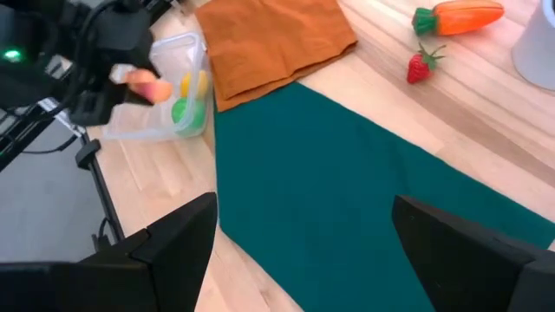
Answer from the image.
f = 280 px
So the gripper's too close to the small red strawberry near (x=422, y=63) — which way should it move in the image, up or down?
down
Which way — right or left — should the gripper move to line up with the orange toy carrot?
right
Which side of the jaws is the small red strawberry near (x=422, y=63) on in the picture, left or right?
right
